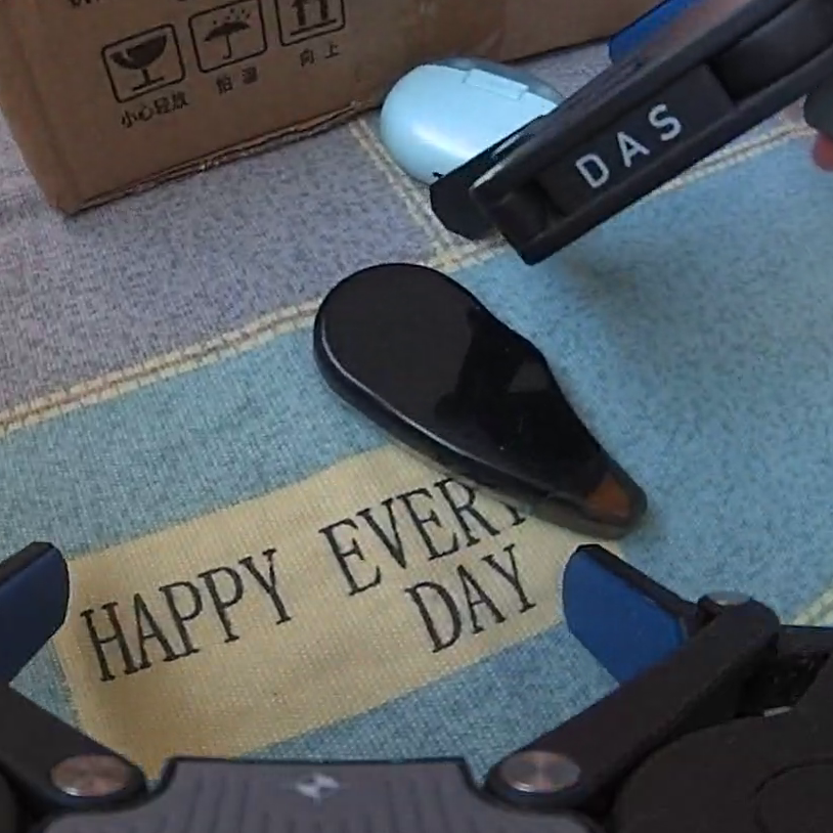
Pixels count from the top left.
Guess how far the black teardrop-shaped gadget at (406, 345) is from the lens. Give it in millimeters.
Its depth is about 173 millimeters.

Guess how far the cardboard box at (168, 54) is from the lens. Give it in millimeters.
Its depth is about 188 millimeters.

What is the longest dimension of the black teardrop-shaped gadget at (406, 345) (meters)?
I'd guess 0.088 meters.

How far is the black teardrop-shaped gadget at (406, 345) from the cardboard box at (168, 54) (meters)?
Just about 0.100 meters.

